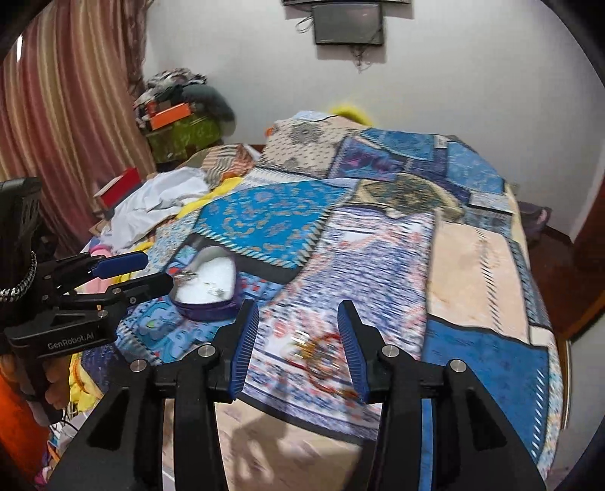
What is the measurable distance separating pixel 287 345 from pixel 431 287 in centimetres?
17.1

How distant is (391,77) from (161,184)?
1340mm

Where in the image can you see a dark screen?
(348, 22)

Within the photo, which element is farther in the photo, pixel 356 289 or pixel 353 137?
pixel 353 137

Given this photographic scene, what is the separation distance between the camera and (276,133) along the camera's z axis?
66.3 centimetres

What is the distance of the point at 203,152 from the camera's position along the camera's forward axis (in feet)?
3.687

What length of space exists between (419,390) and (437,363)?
0.150 metres

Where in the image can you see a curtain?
(56, 132)

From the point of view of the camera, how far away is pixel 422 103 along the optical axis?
3.353 ft

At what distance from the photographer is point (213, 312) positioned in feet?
0.809

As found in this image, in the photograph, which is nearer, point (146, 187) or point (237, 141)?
point (146, 187)

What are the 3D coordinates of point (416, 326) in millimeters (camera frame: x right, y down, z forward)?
(115, 72, 190)

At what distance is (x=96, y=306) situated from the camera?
0.357 feet

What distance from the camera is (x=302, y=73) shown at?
1.169 metres

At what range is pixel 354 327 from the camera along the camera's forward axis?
3.66 inches

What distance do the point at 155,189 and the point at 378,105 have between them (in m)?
1.293

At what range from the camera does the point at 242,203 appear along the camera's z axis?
16.08 inches

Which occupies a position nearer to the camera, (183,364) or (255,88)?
(183,364)

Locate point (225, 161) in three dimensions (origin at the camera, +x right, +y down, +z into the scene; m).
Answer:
(-0.336, -0.431, 1.050)
